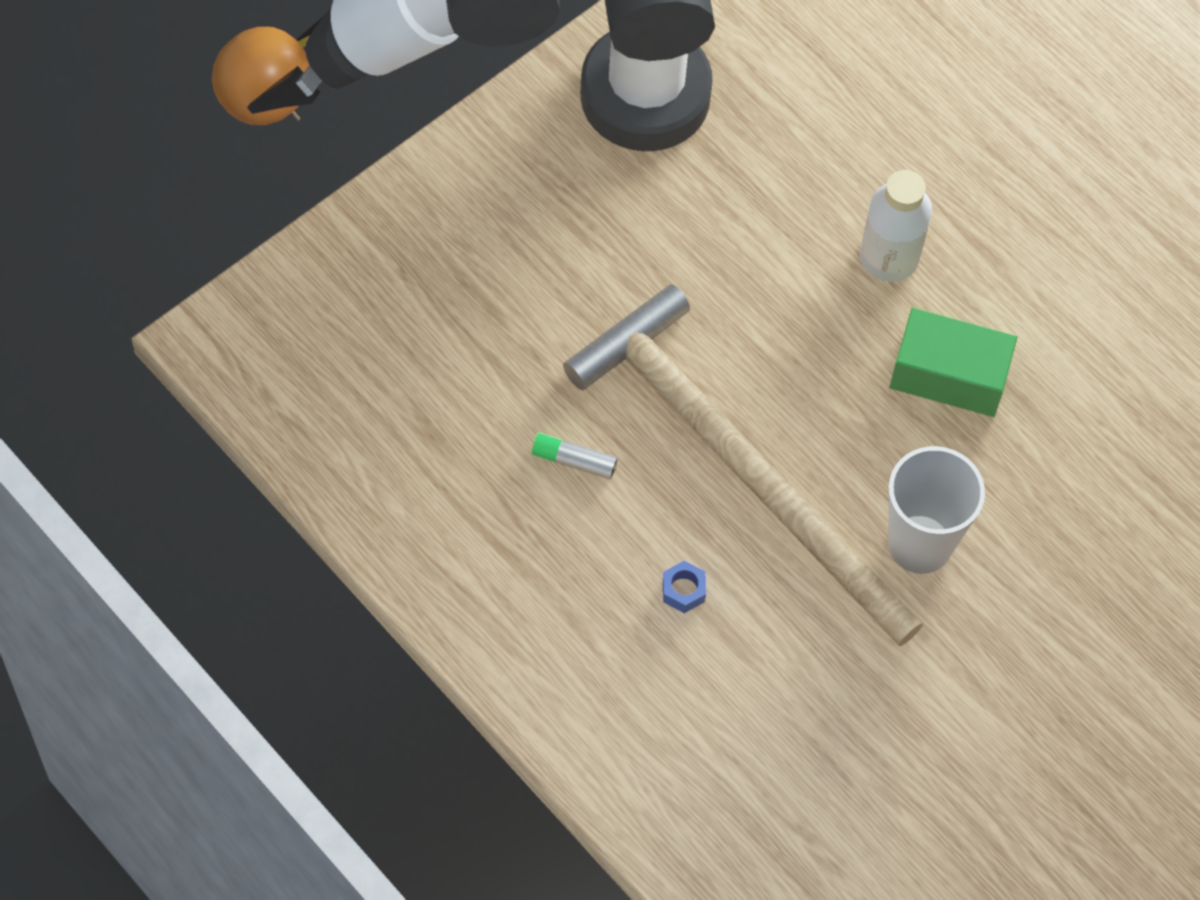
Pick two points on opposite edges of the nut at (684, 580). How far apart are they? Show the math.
Physical size: about 4.1 cm
Opposite edges: (684, 560), (684, 613)
Size in pixels = 613 - 560 = 53 px
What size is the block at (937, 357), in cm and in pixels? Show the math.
Physical size: about 8.5 cm
Opposite edges: (900, 347), (1006, 376)
Size in pixels = sqrt((1006 - 900)^2 + (376 - 347)^2) = 110 px
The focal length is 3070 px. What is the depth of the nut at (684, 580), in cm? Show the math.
Distance from the camera = focal length * physical size / size in pixels = 3070 * 4.1 / 53 = 237.5 cm
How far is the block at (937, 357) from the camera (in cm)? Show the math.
Distance from the camera = focal length * physical size / size in pixels = 3070 * 8.5 / 110 = 237.2 cm
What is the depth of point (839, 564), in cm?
233.6
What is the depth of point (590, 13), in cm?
257.3
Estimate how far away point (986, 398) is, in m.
2.396
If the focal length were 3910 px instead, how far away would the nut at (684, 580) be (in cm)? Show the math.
Distance from the camera = focal length * physical size / size in pixels = 3910 * 4.1 / 53 = 302.5 cm
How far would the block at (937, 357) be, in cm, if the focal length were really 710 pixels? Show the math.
Distance from the camera = focal length * physical size / size in pixels = 710 * 8.5 / 110 = 54.9 cm
